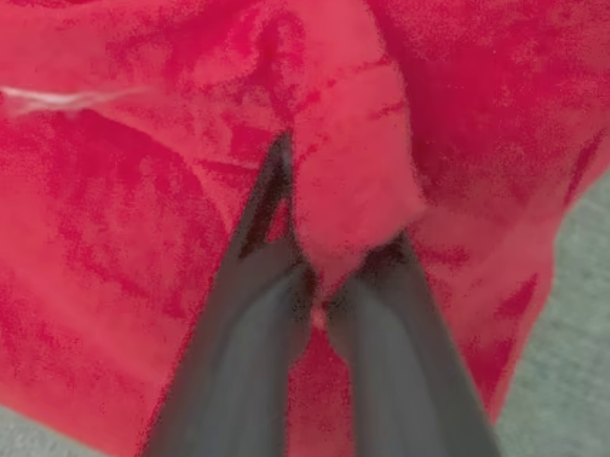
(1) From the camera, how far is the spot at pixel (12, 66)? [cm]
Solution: about 10.9 cm
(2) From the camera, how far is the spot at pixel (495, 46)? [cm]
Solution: about 10.0 cm
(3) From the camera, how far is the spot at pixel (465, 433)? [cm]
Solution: about 6.4 cm
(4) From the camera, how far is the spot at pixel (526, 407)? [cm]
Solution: about 11.9 cm
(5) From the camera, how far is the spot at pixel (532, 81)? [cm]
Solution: about 10.1 cm
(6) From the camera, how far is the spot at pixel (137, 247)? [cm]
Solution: about 11.7 cm
